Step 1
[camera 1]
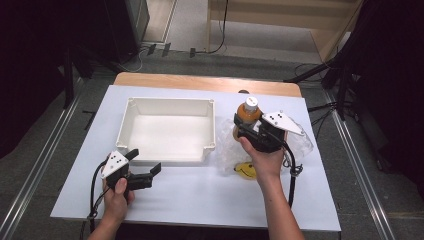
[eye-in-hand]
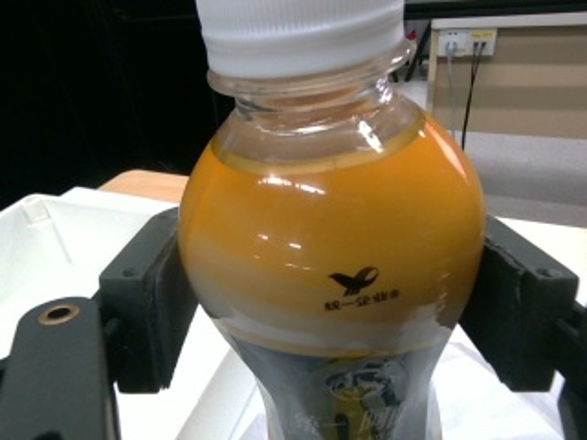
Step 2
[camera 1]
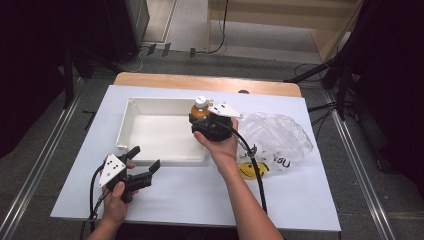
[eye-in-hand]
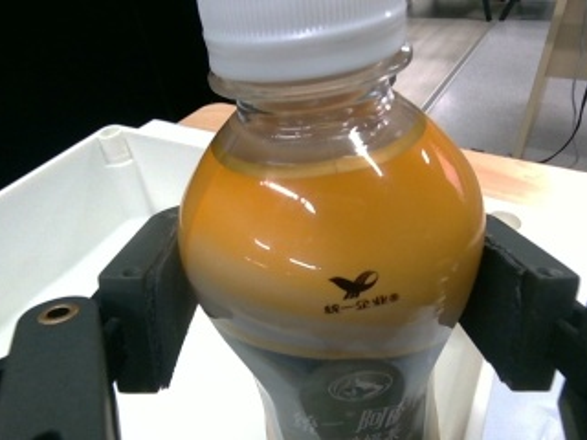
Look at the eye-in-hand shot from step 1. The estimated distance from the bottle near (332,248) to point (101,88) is 1517 mm.
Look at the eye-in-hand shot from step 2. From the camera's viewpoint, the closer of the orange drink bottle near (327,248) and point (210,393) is the orange drink bottle near (327,248).
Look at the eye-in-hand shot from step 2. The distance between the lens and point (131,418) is 218 mm.
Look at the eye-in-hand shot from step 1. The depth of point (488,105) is 1345 mm.
